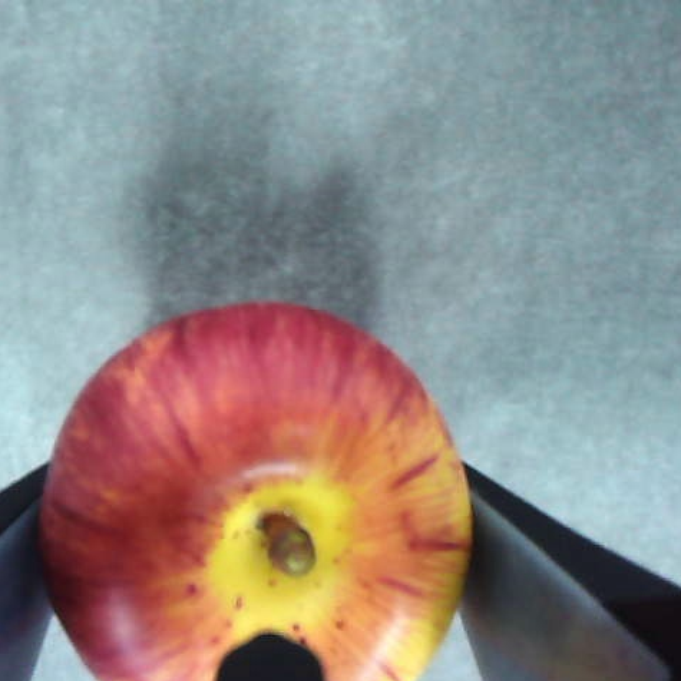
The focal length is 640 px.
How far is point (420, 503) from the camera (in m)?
0.094
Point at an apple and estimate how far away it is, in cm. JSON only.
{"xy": [257, 476], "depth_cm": 8.8}
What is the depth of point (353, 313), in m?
0.151
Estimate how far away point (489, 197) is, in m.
0.143
